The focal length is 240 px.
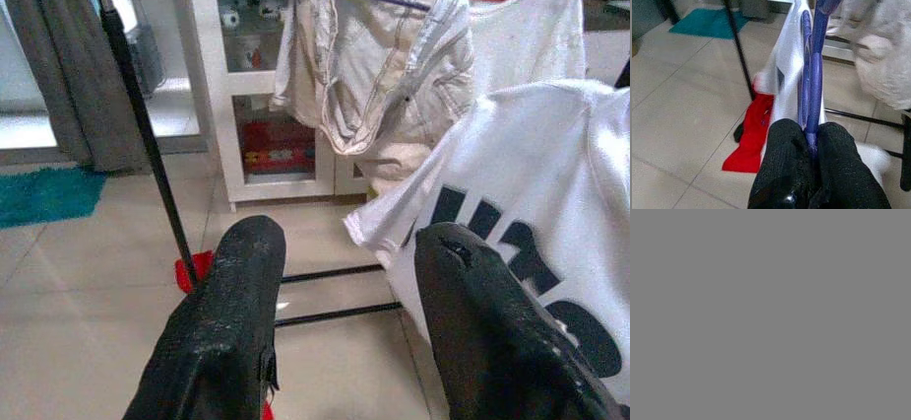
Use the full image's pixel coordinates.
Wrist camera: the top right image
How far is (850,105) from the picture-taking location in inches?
38.83

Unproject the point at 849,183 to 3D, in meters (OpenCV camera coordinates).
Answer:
(0.020, 0.020, 0.060)

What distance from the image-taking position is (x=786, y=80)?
0.15 meters

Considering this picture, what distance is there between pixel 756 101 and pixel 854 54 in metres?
0.45

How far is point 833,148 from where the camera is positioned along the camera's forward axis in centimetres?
7.5

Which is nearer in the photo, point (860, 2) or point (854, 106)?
point (860, 2)

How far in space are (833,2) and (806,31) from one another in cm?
8.2

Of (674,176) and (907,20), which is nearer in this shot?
(907,20)

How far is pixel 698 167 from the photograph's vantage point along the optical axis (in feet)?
3.05

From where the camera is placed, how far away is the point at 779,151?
7.2cm

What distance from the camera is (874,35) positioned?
1.828 ft

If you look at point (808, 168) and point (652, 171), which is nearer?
point (808, 168)

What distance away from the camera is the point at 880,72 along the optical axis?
1.904 feet

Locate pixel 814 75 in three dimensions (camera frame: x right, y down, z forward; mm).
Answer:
(17, -12, 95)

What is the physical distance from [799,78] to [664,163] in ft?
3.17

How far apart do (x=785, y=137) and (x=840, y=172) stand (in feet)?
0.07

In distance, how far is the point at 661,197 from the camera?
878 millimetres
